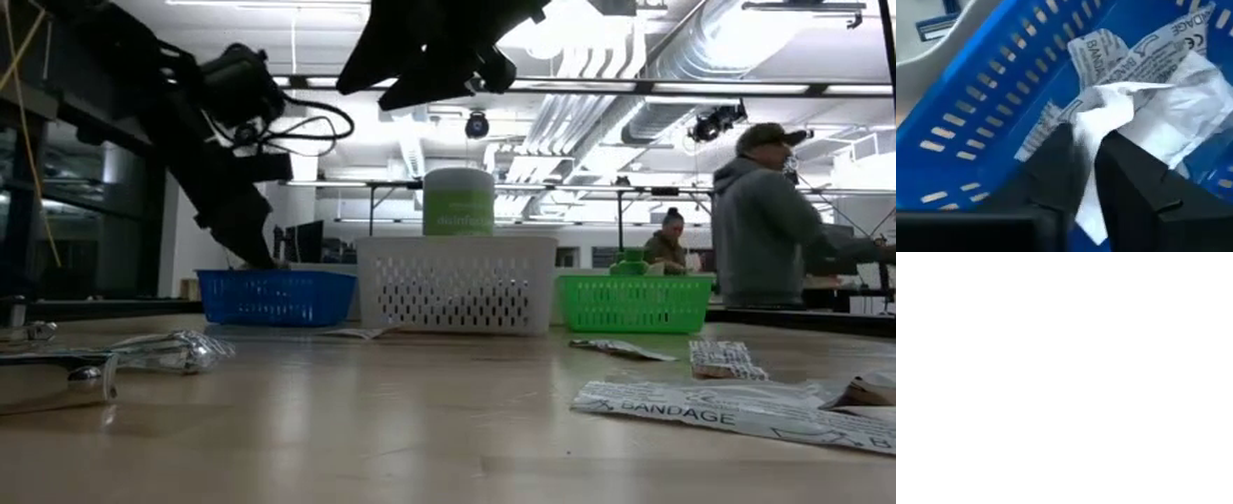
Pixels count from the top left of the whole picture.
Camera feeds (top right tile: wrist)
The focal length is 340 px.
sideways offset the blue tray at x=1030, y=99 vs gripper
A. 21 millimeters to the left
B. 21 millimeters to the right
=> A
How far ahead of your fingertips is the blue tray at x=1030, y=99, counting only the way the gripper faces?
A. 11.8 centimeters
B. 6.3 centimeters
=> B
